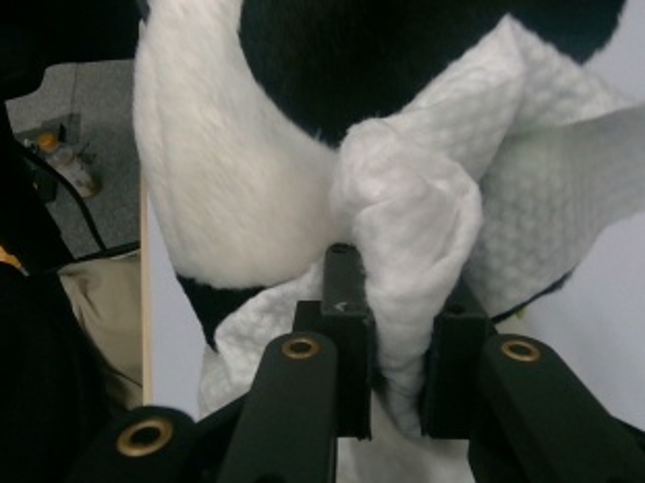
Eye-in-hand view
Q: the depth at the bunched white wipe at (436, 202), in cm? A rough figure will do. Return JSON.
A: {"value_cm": 8}
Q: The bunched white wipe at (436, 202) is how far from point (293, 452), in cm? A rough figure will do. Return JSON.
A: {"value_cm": 5}
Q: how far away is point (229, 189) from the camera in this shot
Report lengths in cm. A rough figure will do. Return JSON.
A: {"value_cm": 13}
